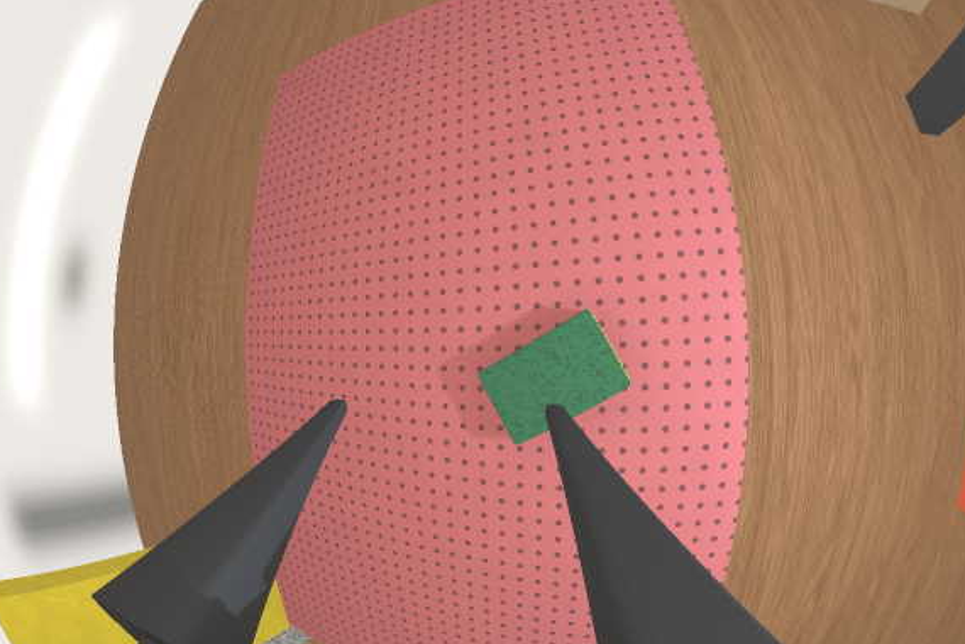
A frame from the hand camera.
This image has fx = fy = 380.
Using the gripper's own axes, the move from the fingertips to point [662, 38] is 8.5 inches right, 10.5 inches up and 10.1 inches forward.
From the current fingertip position, point [573, 277] is reached by moving 3.9 inches right, 0.3 inches up and 7.9 inches forward.
Taken left-right from the claw, the sponge near [554, 377] is located 3.0 inches right.
The axial distance from the jaws to the sponge near [554, 377] is 5.9 inches.
The fingertips would draw even with point [559, 400] after a forward move of 5.5 inches.
